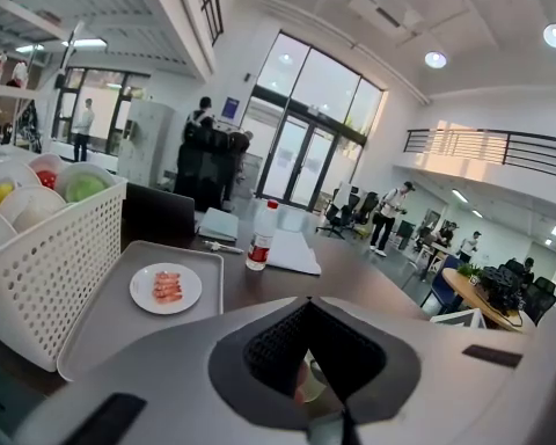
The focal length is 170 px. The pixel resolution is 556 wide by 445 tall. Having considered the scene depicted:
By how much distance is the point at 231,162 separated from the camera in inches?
60.51

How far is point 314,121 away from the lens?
13.188 ft

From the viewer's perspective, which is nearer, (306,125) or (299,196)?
(306,125)

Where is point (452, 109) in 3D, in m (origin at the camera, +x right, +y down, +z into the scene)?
(4.494, -2.999, 2.699)

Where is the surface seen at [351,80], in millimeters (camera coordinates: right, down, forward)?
(1895, -3927, 3681)

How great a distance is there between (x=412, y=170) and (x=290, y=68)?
438.0 cm

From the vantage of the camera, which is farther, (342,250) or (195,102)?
(195,102)

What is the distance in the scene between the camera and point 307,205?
190.10 inches

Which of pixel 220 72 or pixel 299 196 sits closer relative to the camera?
pixel 220 72

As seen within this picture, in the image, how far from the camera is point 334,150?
4337 millimetres

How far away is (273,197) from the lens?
4613mm

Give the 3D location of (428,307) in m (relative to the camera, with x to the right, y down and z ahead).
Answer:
(2.134, 1.312, 1.882)

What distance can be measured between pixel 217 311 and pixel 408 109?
639.2 centimetres

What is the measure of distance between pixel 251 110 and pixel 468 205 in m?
6.72

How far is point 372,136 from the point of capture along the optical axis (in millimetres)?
4049

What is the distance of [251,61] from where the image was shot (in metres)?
3.07

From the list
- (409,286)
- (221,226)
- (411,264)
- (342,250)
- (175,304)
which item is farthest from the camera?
(411,264)

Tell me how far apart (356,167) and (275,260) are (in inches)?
190.19

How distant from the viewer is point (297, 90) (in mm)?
3666

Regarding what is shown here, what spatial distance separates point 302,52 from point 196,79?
2.67m

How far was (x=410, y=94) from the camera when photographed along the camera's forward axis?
3616mm

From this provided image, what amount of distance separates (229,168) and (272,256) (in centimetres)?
116.9

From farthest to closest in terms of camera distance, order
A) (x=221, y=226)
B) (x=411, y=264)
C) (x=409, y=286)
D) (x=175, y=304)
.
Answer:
(x=411, y=264), (x=409, y=286), (x=221, y=226), (x=175, y=304)
